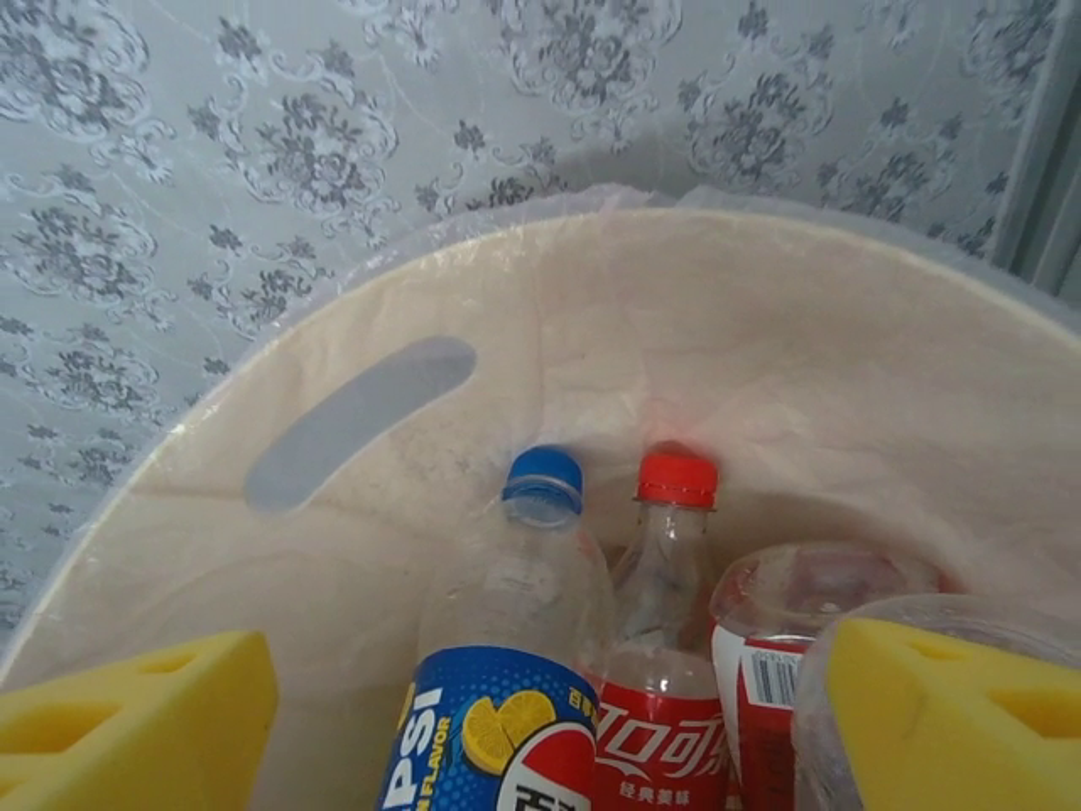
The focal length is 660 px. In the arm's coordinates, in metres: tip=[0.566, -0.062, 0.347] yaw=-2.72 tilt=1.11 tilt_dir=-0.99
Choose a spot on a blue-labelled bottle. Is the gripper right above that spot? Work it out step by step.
Blue-labelled bottle: pixel (497, 727)
Going straight down, the gripper lands at: (704, 792)
Error right in the image ≈ -0.040 m
Error up in the image ≈ 0.007 m
Image right, in the arm's axes = (cos(yaw), sin(yaw)) = (cos(-2.72), sin(-2.72)) = (-0.912, -0.409)
Image up, in the arm's axes = (-sin(yaw), cos(yaw)) = (0.409, -0.912)
Move = error right * image right + error up * image up = -0.040 * (-0.912, -0.409) + 0.007 * (0.409, -0.912) = (0.039, 0.010) m
Goal = tip + move = (0.566, -0.062) + (0.039, 0.010) = (0.605, -0.052) m
Length of the move = sqrt(0.039^2 + 0.010^2) = 0.040 m
Lined up (within 0.02 m)? 0.040 >= 0.02, so no
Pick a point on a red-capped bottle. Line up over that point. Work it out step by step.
Red-capped bottle: pixel (662, 751)
Going straight down, the gripper lands at: (704, 792)
Error right in the image ≈ -0.011 m
Error up in the image ≈ 0.012 m
Image right, in the arm's axes = (cos(yaw), sin(yaw)) = (cos(-2.72), sin(-2.72)) = (-0.912, -0.409)
Image up, in the arm's axes = (-sin(yaw), cos(yaw)) = (0.409, -0.912)
Move = error right * image right + error up * image up = -0.011 * (-0.912, -0.409) + 0.012 * (0.409, -0.912) = (0.015, -0.006) m
Goal = tip + move = (0.566, -0.062) + (0.015, -0.006) = (0.581, -0.068) m
Length of the move = sqrt(0.015^2 + (-0.006)^2) = 0.016 m
Lined up already (within 0.02 m)? 0.016 < 0.02, so yes
